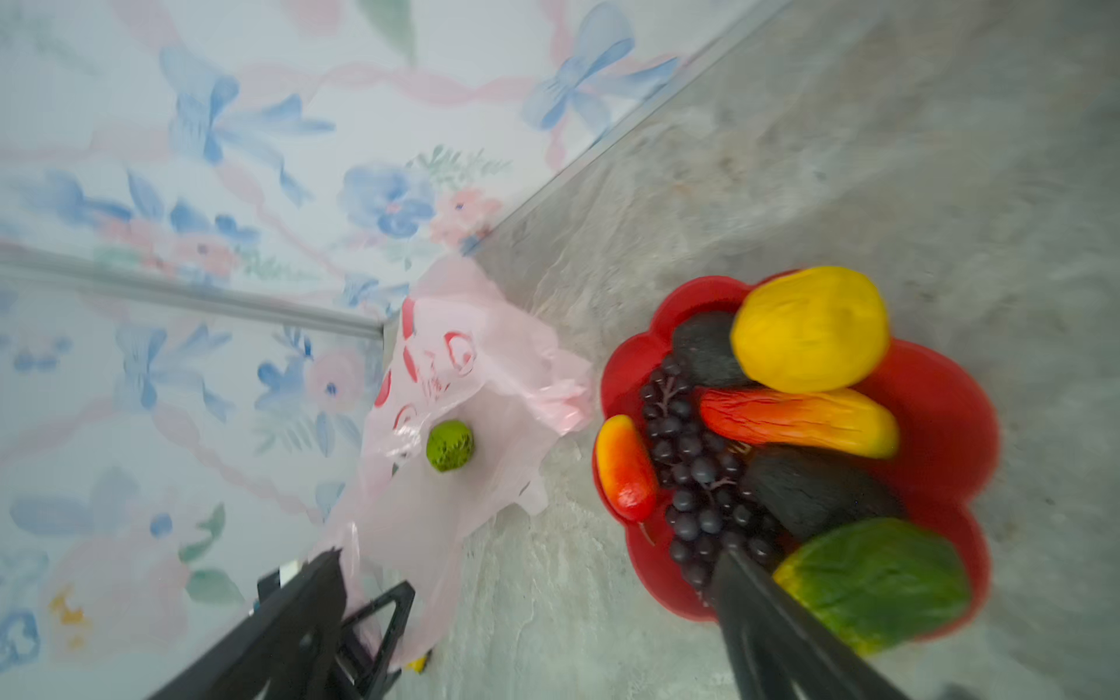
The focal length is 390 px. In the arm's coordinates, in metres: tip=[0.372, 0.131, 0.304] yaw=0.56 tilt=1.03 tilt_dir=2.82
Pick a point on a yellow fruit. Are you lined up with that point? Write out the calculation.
Yellow fruit: pixel (811, 331)
Spot straight below the gripper: (792, 500)
Offset right in the picture ≈ 0.034 m
Offset up in the picture ≈ 0.088 m
Picture right, in the arm's axes = (cos(yaw), sin(yaw)) = (cos(0.56), sin(0.56)) = (0.847, 0.531)
Picture up, in the arm's axes = (-sin(yaw), cos(yaw)) = (-0.531, 0.847)
Move = offset right * picture right + offset up * picture up = 0.034 * (0.847, 0.531) + 0.088 * (-0.531, 0.847) = (-0.018, 0.093) m
Target = tip + move = (0.372, 0.131) + (-0.018, 0.093) = (0.354, 0.224) m
Distance to move = sqrt((-0.018)^2 + 0.093^2) = 0.095 m
Lined up (within 0.02 m)? 0.095 >= 0.02, so no
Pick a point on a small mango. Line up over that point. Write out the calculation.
Small mango: pixel (624, 465)
Spot straight below the gripper: (792, 500)
Offset right in the picture ≈ -0.113 m
Offset up in the picture ≈ 0.020 m
Picture right, in the arm's axes = (cos(yaw), sin(yaw)) = (cos(0.56), sin(0.56)) = (0.847, 0.531)
Picture up, in the arm's axes = (-sin(yaw), cos(yaw)) = (-0.531, 0.847)
Move = offset right * picture right + offset up * picture up = -0.113 * (0.847, 0.531) + 0.020 * (-0.531, 0.847) = (-0.106, -0.043) m
Target = tip + move = (0.372, 0.131) + (-0.106, -0.043) = (0.266, 0.088) m
Distance to move = sqrt((-0.106)^2 + (-0.043)^2) = 0.114 m
Lined up before moving (within 0.02 m)? 0.114 >= 0.02, so no
